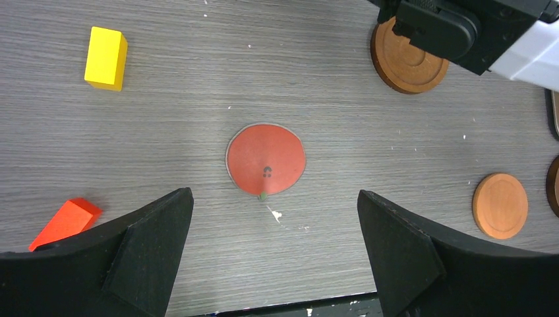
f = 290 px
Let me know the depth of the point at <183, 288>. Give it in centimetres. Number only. 29.0
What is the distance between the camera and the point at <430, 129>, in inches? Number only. 14.5
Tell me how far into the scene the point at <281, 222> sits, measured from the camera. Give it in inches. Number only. 12.5
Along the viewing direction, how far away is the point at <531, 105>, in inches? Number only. 16.2
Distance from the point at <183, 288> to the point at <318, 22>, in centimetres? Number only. 33.0
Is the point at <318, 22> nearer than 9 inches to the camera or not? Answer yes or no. No.
